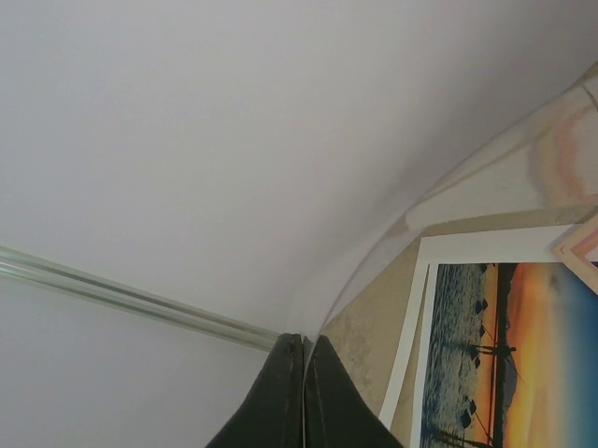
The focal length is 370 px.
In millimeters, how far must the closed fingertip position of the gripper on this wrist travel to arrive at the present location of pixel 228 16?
414

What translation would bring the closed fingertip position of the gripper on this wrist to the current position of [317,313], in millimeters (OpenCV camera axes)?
(33, 142, 636)

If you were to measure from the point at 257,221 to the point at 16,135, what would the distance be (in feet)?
1.07

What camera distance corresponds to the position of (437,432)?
48.1cm

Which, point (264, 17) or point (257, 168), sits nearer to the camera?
point (264, 17)

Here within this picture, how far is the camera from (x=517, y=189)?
53.0 centimetres

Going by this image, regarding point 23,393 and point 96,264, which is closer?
point 23,393

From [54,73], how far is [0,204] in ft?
0.68

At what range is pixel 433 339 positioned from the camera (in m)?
0.54

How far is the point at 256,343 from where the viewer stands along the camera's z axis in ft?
2.32

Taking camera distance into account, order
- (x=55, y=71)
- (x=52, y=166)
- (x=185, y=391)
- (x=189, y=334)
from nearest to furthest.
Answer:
(x=55, y=71)
(x=52, y=166)
(x=185, y=391)
(x=189, y=334)

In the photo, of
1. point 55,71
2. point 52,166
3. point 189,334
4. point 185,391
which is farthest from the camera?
point 189,334

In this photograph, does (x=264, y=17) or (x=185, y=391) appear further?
(x=185, y=391)

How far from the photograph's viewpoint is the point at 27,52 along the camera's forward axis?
0.39 meters

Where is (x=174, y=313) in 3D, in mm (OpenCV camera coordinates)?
(-218, 152, 630)

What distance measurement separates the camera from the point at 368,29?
1.431 ft

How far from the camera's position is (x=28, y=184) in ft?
1.55

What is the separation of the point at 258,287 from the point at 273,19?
0.43 m

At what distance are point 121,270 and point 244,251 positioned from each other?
0.20m

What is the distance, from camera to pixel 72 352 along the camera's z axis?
49.4cm

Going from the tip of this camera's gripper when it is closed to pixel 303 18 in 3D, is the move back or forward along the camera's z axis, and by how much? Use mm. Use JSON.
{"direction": "forward", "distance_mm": 321}

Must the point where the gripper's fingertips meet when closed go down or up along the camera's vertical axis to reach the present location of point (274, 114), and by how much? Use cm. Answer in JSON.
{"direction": "up", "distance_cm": 17.9}

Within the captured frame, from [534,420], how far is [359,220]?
34.7 cm

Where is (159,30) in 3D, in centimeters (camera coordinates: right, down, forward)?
(-15.5, -21.5, 39.8)

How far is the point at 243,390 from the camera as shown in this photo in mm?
619

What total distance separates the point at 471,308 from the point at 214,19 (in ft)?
1.63

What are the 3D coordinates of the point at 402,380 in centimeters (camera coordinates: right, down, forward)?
(15.6, 23.8, 55.7)
